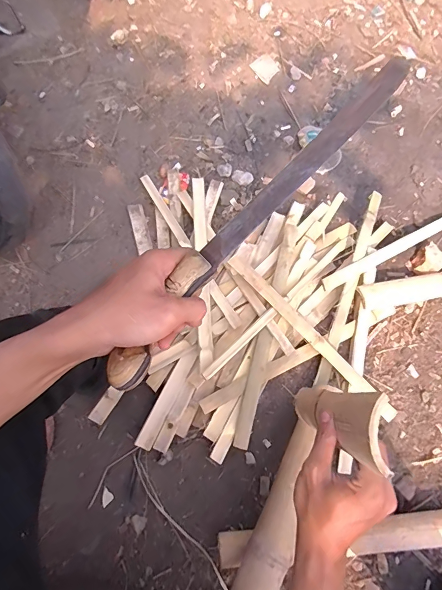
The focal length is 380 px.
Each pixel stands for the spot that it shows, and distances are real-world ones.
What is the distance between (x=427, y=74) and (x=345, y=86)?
30.6 cm

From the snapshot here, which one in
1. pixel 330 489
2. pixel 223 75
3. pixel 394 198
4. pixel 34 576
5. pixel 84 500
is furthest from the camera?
pixel 223 75

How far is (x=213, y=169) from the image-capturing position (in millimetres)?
1090

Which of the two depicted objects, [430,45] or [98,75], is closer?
[98,75]

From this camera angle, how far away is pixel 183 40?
4.236ft

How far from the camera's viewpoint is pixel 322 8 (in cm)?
138.5

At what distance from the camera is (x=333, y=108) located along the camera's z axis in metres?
1.197

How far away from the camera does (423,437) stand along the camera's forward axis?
86.3 cm

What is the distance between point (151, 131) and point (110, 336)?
0.984 meters

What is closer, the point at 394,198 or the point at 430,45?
the point at 394,198

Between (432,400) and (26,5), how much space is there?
164.6 cm

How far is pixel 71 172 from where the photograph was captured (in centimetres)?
107.0

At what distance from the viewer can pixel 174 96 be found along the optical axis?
3.884 feet

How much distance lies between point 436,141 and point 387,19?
0.558 m

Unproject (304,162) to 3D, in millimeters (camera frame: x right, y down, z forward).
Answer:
(76, -120, 346)

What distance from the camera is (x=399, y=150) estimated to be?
45.89 inches

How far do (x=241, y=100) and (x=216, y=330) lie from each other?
768mm

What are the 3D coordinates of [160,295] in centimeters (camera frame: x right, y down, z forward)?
(-5.0, 0.1, 31.3)

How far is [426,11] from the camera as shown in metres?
1.407

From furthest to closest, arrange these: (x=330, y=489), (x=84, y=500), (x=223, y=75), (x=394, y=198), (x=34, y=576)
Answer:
(x=223, y=75) > (x=394, y=198) > (x=84, y=500) > (x=34, y=576) > (x=330, y=489)

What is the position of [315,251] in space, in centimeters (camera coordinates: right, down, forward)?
(24.2, -11.0, 97.6)

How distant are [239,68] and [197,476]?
1212 mm

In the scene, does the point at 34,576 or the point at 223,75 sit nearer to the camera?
the point at 34,576
